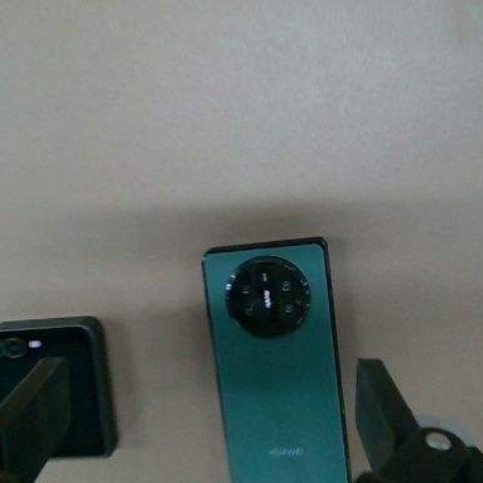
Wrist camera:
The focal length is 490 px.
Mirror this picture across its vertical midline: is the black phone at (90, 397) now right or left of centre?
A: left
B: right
B
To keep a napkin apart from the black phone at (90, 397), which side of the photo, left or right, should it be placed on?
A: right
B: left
A
